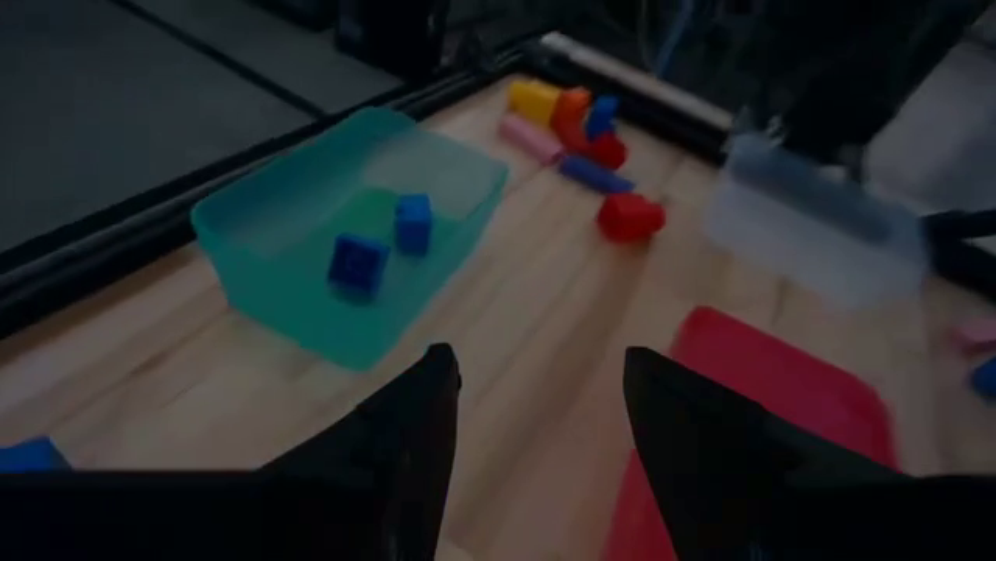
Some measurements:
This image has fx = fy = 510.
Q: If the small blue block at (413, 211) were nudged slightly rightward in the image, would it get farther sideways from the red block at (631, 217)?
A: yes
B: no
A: B: no
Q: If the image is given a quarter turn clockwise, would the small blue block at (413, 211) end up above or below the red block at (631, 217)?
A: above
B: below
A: A: above
